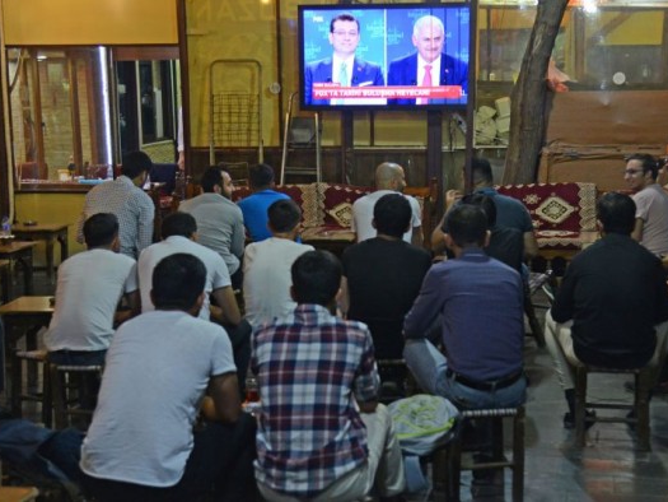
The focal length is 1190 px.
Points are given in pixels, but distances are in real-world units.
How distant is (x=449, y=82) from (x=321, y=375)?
25.5 feet

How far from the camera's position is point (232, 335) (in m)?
6.55

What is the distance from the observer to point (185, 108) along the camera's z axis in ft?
41.3

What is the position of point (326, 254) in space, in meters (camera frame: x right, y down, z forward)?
(-0.03, 0.01, 4.49)

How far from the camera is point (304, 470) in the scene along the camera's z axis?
13.5ft

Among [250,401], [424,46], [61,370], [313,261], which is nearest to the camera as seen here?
[313,261]

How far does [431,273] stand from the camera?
546cm

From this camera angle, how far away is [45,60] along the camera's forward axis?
13169 mm

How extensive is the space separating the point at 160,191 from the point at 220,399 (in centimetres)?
885

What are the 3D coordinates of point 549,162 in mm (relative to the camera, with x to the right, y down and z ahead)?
(2171, -893, 11965)

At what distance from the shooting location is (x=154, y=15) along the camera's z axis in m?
12.5

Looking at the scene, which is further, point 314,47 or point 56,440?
point 314,47

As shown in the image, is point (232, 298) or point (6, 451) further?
point (232, 298)

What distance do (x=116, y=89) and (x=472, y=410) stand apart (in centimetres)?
926

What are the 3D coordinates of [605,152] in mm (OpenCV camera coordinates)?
(2729, -993, 11933)

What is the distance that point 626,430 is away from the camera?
263 inches

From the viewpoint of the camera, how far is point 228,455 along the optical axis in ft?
14.4

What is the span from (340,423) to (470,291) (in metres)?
1.40

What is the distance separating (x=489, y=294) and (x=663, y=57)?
7.58 m

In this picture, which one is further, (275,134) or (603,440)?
(275,134)

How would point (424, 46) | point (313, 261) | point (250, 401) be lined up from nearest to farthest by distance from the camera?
1. point (313, 261)
2. point (250, 401)
3. point (424, 46)

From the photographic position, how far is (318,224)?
1151 centimetres

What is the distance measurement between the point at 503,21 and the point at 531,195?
2181 millimetres
